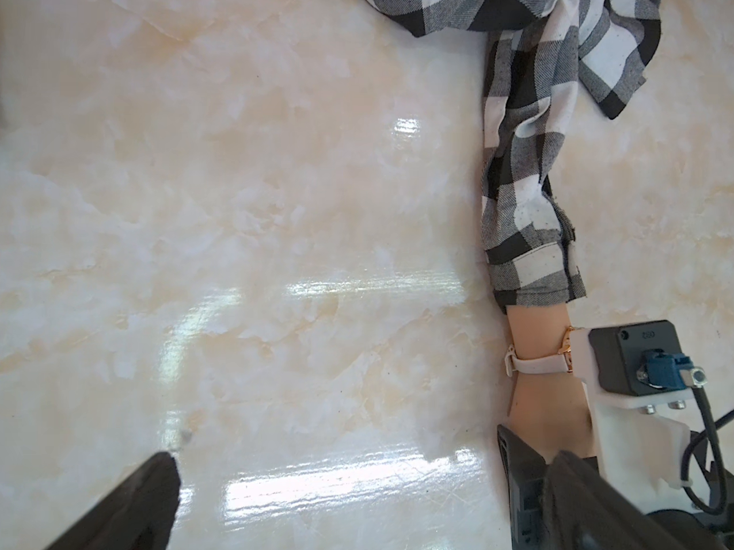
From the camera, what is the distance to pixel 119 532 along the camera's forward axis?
7.6cm

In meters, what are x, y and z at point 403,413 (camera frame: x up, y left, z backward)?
(-0.097, -0.028, -0.297)

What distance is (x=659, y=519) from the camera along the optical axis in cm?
20.3

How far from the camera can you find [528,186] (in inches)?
10.74

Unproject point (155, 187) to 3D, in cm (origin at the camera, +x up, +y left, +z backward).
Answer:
(5.4, 13.8, -25.1)

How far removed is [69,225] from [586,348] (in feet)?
1.017

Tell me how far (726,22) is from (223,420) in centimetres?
58.4

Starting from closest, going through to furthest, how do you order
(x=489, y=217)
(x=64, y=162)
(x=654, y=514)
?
(x=654, y=514), (x=64, y=162), (x=489, y=217)

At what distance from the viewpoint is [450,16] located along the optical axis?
0.263 m

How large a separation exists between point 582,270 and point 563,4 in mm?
196

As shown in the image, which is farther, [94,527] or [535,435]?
[535,435]

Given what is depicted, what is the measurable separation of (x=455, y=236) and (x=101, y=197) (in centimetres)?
24.8

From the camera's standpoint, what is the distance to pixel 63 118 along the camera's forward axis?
9.31 inches

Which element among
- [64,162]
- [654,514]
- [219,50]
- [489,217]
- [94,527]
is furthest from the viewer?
[489,217]

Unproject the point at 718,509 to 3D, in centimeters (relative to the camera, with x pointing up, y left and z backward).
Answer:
(-10.8, -17.3, -19.5)

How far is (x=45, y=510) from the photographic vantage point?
0.238 meters

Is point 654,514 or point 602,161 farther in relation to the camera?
point 602,161

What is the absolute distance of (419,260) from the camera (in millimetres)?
299

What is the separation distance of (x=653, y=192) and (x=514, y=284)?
19.3cm

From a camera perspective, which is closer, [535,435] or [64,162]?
[64,162]

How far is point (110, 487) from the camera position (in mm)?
247

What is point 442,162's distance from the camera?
0.993 ft

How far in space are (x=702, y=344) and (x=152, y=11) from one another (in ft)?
1.745
